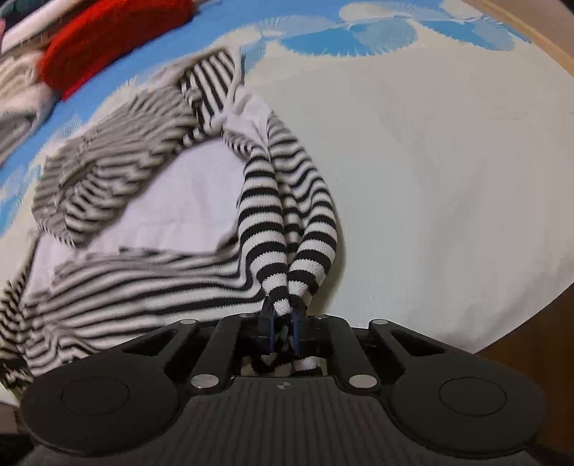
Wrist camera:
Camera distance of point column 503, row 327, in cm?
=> 14.2 cm.
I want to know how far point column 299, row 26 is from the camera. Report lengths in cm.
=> 42.0 cm.
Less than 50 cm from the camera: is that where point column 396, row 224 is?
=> Yes.
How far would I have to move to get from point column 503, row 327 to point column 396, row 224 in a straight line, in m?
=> 0.124 m.
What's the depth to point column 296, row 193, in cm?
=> 18.8 cm.
